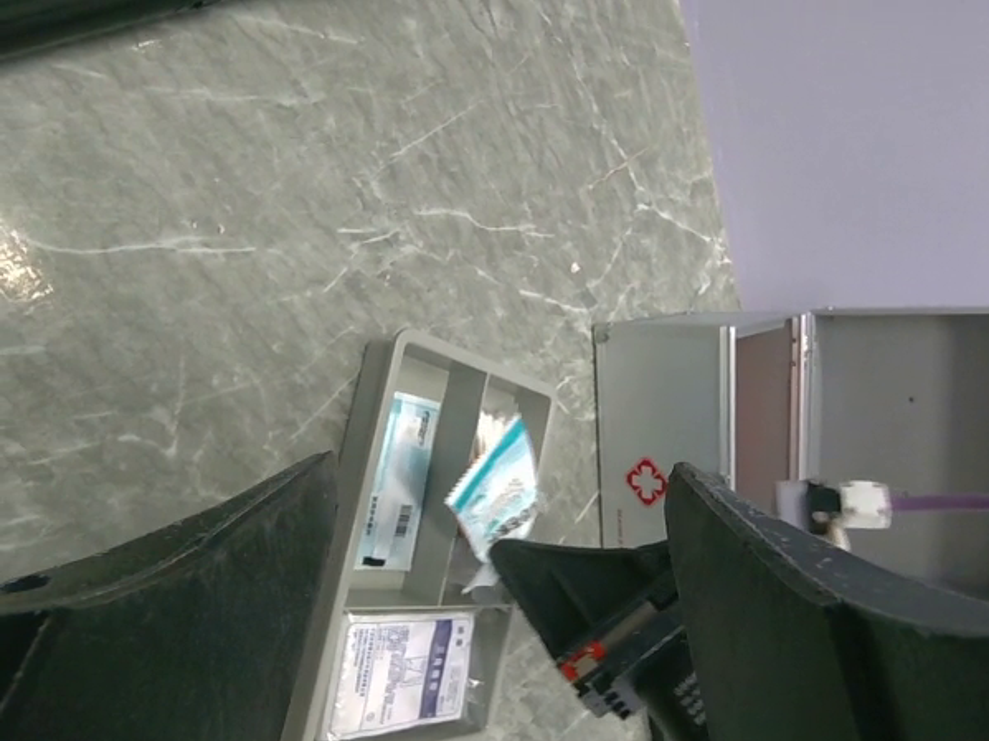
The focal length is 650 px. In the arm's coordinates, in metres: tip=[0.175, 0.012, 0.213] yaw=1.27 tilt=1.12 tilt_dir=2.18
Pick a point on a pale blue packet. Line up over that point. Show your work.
Pale blue packet: at (492, 500)
Where the gripper would land: (142, 408)
Error right in the image ~ 0.132 m
Error up in the image ~ -0.051 m
Image right, in the arm's axes = (cos(yaw), sin(yaw)) = (cos(1.27), sin(1.27)) = (0.296, 0.955)
Image up, in the arm's axes = (-sin(yaw), cos(yaw)) = (-0.955, 0.296)
Move = error right * image right + error up * image up = 0.132 * (0.296, 0.955) + (-0.051) * (-0.955, 0.296) = (0.088, 0.111) m
New position = tip + move = (0.175, 0.012) + (0.088, 0.111) = (0.263, 0.123) m
Length of the move = sqrt(0.088**2 + 0.111**2) = 0.142 m
Lined up before the move (within 0.02 m)? 0.142 >= 0.02, so no
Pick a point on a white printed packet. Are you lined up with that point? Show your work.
White printed packet: at (402, 677)
Where the gripper would land: (142, 408)
Error right in the image ~ 0.119 m
Error up in the image ~ -0.160 m
Image right, in the arm's axes = (cos(yaw), sin(yaw)) = (cos(1.27), sin(1.27)) = (0.296, 0.955)
Image up, in the arm's axes = (-sin(yaw), cos(yaw)) = (-0.955, 0.296)
Move = error right * image right + error up * image up = 0.119 * (0.296, 0.955) + (-0.160) * (-0.955, 0.296) = (0.188, 0.066) m
New position = tip + move = (0.175, 0.012) + (0.188, 0.066) = (0.363, 0.078) m
Length of the move = sqrt(0.188**2 + 0.066**2) = 0.199 m
Lined up (within 0.02 m)? 0.199 >= 0.02, so no
